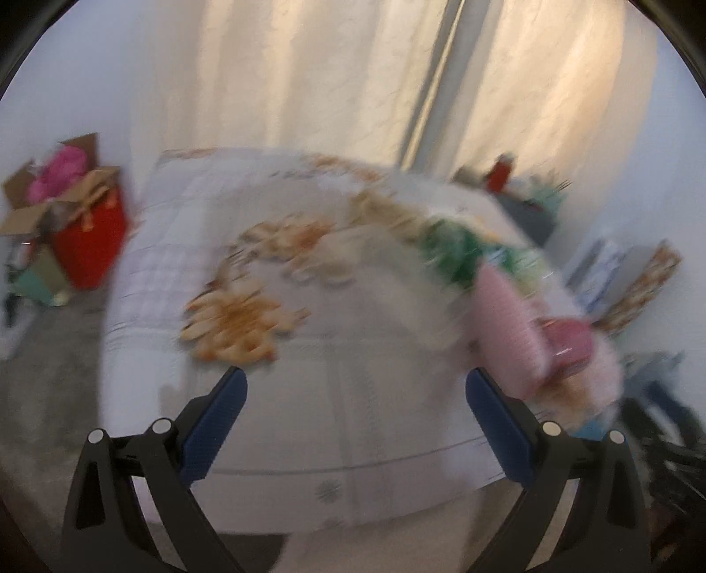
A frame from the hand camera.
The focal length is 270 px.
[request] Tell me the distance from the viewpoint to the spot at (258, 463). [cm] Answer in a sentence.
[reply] Relative to the camera, the spot at (258, 463) sits at a depth of 12.9cm.
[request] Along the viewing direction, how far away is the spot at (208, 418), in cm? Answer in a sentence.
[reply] The distance from the camera to the spot at (208, 418) is 7.1cm.
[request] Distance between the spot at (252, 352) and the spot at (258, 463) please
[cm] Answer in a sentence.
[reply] distance from the spot at (252, 352) to the spot at (258, 463) is roughly 7.8cm
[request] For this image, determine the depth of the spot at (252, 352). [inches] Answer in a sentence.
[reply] Relative to the camera, the spot at (252, 352) sits at a depth of 7.1in.
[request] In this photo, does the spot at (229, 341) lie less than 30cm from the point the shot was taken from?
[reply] yes
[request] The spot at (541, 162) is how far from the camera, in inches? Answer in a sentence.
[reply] The z-distance from the camera to the spot at (541, 162) is 43.3in.
